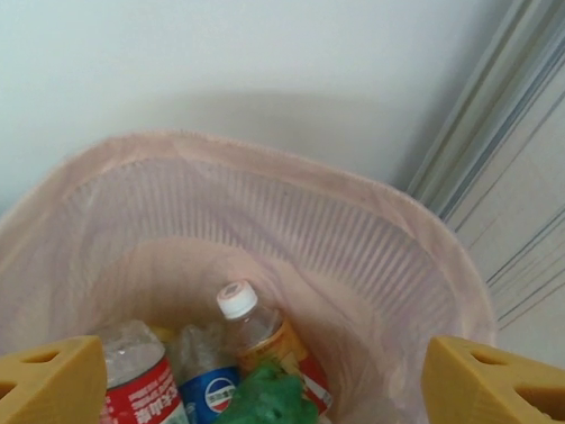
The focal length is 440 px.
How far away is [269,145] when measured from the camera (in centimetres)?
56.2

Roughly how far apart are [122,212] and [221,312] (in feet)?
0.44

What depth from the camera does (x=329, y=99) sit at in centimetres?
51.3

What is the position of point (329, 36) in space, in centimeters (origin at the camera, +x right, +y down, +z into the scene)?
(4.8, -17.8, 44.5)

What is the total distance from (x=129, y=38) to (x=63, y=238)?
0.804ft

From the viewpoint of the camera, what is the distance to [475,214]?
1.616 feet

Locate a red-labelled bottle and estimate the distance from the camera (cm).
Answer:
(139, 391), 28.7 cm

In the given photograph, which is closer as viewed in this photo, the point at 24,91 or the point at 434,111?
the point at 24,91

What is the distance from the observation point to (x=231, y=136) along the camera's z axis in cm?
54.2

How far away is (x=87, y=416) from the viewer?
0.09 m

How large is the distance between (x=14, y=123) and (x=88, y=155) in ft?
1.01

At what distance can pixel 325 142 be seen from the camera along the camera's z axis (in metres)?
0.57

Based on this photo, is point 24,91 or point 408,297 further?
point 24,91

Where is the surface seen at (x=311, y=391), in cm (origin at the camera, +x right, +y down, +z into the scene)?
(2.4, 14.7, 36.7)

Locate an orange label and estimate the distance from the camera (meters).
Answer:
(288,349), 0.359 meters

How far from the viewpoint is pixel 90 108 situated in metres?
0.48

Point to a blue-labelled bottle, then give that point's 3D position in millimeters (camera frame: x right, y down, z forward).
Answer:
(207, 389), at (-60, 141, 352)

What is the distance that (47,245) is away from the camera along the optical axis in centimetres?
24.7

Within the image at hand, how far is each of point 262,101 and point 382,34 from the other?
0.15 metres

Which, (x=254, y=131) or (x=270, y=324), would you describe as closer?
(x=270, y=324)
